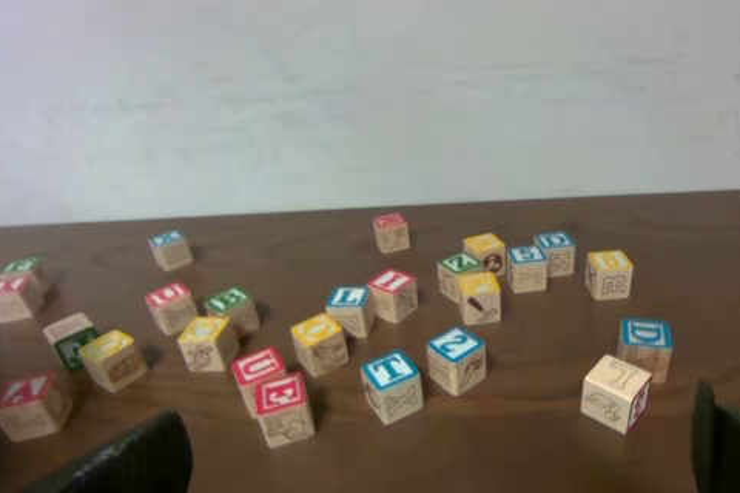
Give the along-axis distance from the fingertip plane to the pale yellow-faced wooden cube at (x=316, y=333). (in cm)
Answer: 23.9 cm
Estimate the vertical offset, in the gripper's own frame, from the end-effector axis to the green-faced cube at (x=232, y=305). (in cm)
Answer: down by 11.9 cm
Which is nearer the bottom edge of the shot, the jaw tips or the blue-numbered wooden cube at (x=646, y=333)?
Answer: the jaw tips
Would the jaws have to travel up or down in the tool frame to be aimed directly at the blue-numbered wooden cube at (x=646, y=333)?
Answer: down
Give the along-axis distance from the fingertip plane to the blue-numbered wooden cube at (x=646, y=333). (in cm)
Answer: 21.8 cm
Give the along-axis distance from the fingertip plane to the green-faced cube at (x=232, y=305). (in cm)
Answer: 28.4 cm
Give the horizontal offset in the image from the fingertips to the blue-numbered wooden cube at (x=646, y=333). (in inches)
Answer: right by 5.5 in
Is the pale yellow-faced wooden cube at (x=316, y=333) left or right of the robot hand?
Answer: left
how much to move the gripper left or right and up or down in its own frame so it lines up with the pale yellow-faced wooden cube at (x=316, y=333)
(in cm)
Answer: left by 8.9 cm and down by 11.7 cm
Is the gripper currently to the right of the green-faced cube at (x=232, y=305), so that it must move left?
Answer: yes
